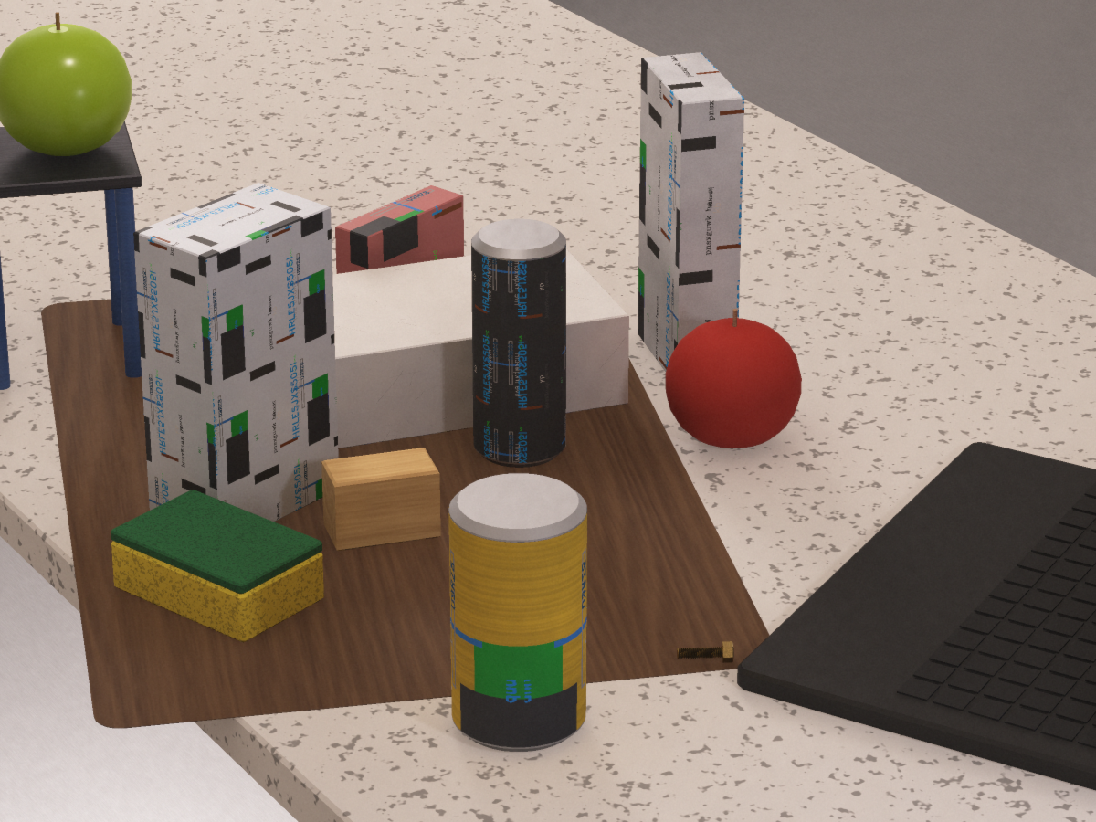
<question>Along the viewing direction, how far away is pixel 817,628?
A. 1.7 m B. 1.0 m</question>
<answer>A.</answer>
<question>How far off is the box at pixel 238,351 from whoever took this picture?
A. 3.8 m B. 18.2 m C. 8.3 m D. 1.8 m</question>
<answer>D.</answer>
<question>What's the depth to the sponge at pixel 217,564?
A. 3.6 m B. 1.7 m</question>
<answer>B.</answer>
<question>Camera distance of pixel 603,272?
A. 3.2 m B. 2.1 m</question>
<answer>B.</answer>
